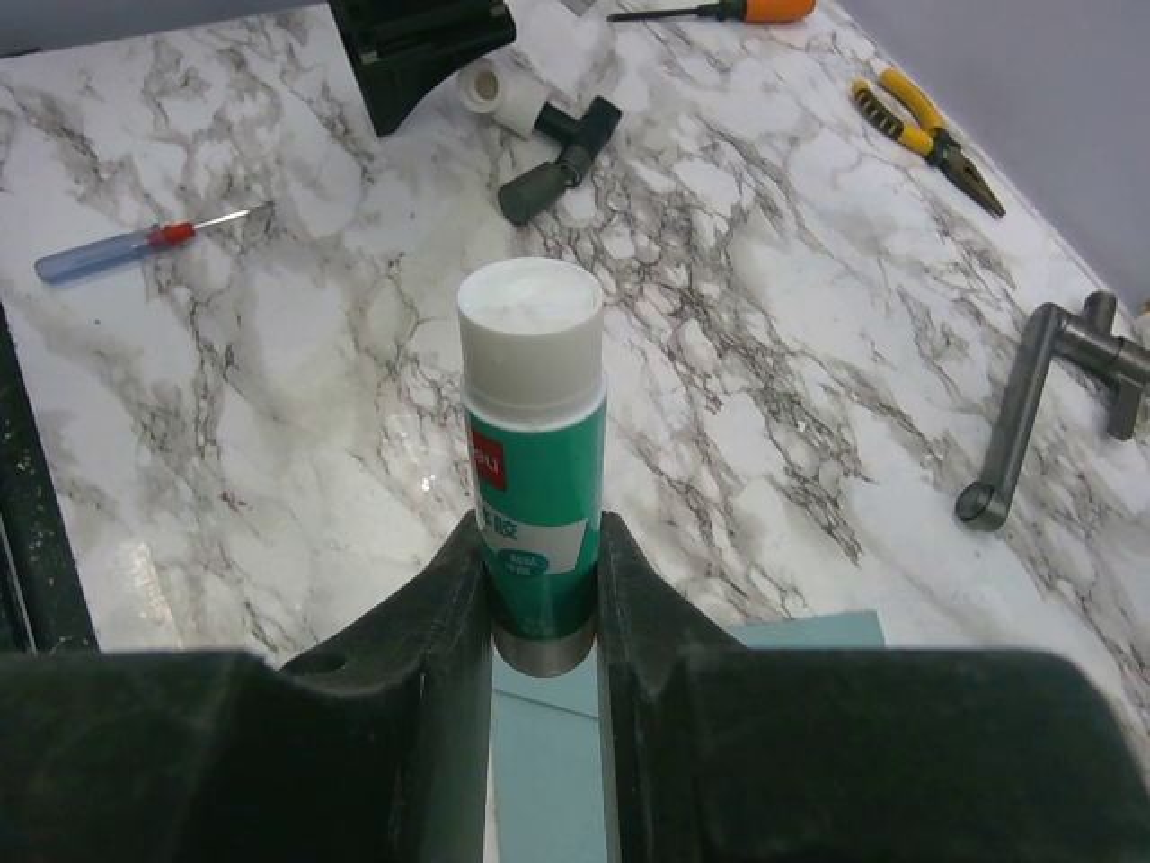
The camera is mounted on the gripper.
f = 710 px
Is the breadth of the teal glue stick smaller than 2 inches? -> Yes.
